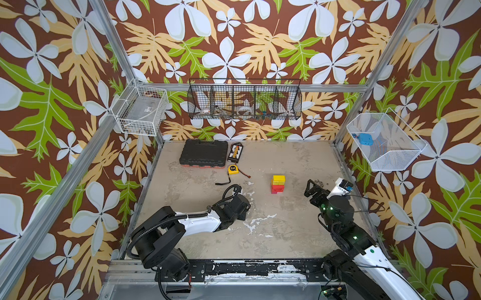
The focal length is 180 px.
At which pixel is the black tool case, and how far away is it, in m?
(198, 153), 1.105 m
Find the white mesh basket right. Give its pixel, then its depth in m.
(387, 143), 0.830 m
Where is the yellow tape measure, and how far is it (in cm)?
(233, 169), 106.1 cm
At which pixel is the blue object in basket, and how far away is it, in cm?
(364, 138), 87.8 cm
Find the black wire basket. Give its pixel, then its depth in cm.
(233, 98), 98.6 cm
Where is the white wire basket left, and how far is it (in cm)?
(140, 110), 86.9 cm
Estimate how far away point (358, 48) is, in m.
0.825
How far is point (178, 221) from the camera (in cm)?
48.2
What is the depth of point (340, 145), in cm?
123.7
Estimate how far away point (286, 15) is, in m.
0.724
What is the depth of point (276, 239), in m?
0.841
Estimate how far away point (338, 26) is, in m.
0.753
